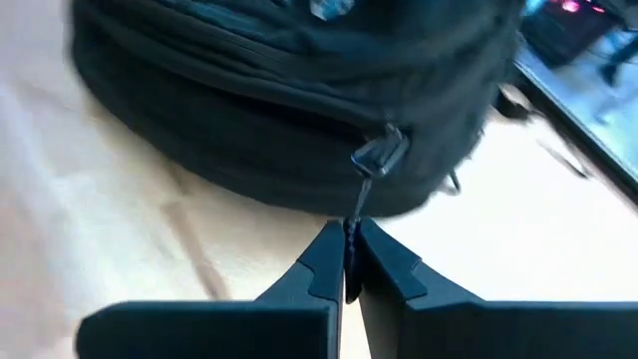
(1) Does the point at (107, 128) appear closer to the camera than the point at (153, 290) in this picture?
(A) Yes
(B) No
Solution: (B)
(2) Tell me the distance from the viewpoint to the point at (56, 292).
(A) 28 cm
(B) 17 cm
Solution: (B)
(3) The point at (595, 290) — depth?
(A) 9 cm
(B) 16 cm
(C) 29 cm
Solution: (C)
(4) Where along the depth axis is the point at (137, 233), counting from the camera?
(A) 27 cm
(B) 13 cm
(C) 19 cm
(D) 39 cm
Solution: (C)
(5) Where along the depth axis is the point at (121, 284), counting from the camera?
(A) 56 cm
(B) 32 cm
(C) 18 cm
Solution: (C)
